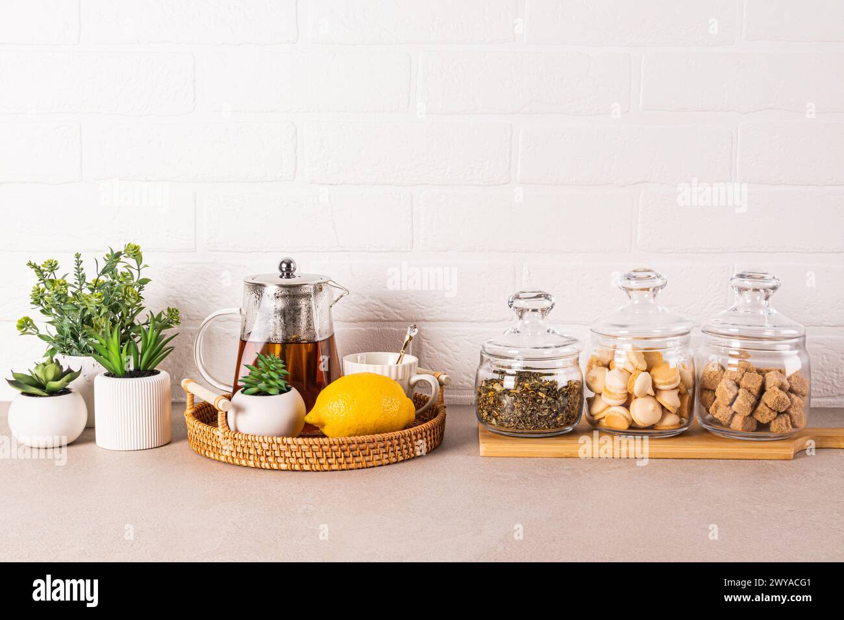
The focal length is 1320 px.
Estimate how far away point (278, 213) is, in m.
1.391
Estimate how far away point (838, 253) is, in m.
1.381
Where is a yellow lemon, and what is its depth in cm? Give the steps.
Location: (361, 406)
Endpoints: (304, 417), (413, 403)
Size in the image = sqrt((413 - 304)^2 + (417 - 403)^2) = 110 px
True size: about 9.9 cm
Distance = focal length * true size / size in the image = 1320 * 9.9 / 110 = 118.8 cm
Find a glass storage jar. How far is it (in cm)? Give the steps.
Location: (754, 366)
Endpoints: (752, 272), (754, 439)
Size in the image = sqrt((754 - 752)^2 + (439 - 272)^2) = 167 px
True size: about 15.6 cm
Distance = focal length * true size / size in the image = 1320 * 15.6 / 167 = 123.3 cm
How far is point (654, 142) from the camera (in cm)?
137.0
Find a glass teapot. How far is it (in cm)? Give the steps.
Location: (284, 330)
Endpoints: (198, 369), (347, 294)
Size in the image = sqrt((347 - 198)^2 + (369 - 294)^2) = 167 px
True size: about 15.9 cm
Distance = focal length * true size / size in the image = 1320 * 15.9 / 167 = 125.7 cm
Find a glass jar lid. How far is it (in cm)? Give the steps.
Location: (754, 311)
Endpoints: (717, 314), (804, 328)
Size in the image = sqrt((804 - 717)^2 + (328 - 314)^2) = 88 px
True size: about 8.5 cm
Distance = focal length * true size / size in the image = 1320 * 8.5 / 88 = 127.5 cm
